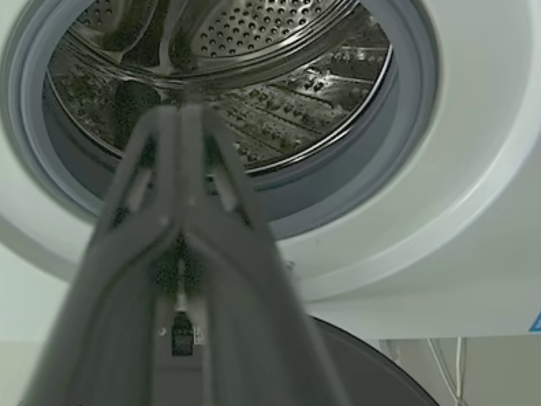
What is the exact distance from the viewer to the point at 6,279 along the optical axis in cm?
63.9

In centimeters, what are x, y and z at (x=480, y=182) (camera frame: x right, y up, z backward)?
(17.9, 2.0, -62.2)

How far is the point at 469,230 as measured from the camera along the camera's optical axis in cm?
65.0

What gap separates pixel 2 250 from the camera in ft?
2.00

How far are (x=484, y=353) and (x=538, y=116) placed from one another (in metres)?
0.81

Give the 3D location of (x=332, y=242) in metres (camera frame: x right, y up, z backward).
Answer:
(0.056, -0.036, -0.675)

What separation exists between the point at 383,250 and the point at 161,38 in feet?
1.42

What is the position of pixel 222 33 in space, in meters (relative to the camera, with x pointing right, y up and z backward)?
(-0.067, 0.232, -0.913)

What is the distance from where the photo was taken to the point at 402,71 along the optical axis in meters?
0.52

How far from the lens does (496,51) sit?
1.693 feet

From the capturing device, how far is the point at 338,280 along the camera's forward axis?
707mm

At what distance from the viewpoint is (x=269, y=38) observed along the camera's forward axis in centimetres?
90.8

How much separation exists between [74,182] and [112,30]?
374mm

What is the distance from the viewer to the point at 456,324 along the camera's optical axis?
76.5 centimetres

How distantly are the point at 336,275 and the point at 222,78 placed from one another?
0.37 m

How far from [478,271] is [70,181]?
0.40 metres

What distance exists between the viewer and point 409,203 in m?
0.64
